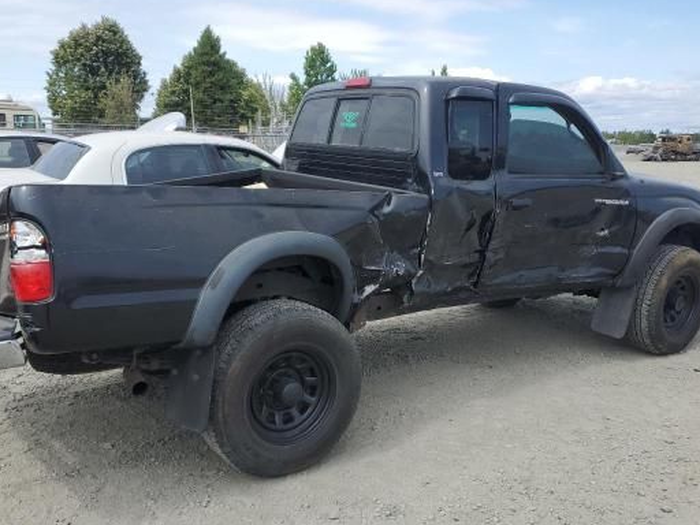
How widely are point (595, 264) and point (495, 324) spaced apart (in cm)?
142

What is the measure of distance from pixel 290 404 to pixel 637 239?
3.05m

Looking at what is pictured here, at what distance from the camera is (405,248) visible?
4037 mm

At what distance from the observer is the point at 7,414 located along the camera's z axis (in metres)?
4.10

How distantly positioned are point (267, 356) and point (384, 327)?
290cm

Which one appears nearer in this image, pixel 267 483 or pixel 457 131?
pixel 267 483

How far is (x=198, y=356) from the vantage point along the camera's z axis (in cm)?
328

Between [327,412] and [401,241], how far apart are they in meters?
1.03

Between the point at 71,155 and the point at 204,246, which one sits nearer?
the point at 204,246

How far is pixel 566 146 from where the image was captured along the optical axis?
496 cm

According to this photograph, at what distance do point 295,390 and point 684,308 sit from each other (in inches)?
140

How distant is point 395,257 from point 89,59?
53036 millimetres

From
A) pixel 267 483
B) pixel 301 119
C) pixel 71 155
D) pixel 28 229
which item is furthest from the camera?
pixel 71 155

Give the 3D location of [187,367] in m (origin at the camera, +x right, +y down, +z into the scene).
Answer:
(-0.74, 0.48, 3.31)

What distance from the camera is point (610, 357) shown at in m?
5.52

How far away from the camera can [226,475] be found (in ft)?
11.6

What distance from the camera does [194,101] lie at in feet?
162

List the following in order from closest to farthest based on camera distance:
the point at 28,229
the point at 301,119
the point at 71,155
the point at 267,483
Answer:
the point at 28,229
the point at 267,483
the point at 301,119
the point at 71,155

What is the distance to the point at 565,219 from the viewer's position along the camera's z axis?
4788 mm

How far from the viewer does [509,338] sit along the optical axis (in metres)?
5.94

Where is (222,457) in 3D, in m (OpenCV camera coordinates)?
(-0.60, 0.92, 3.38)

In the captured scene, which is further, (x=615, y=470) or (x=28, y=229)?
(x=615, y=470)

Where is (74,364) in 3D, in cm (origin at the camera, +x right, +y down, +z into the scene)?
(-126, 47, 329)
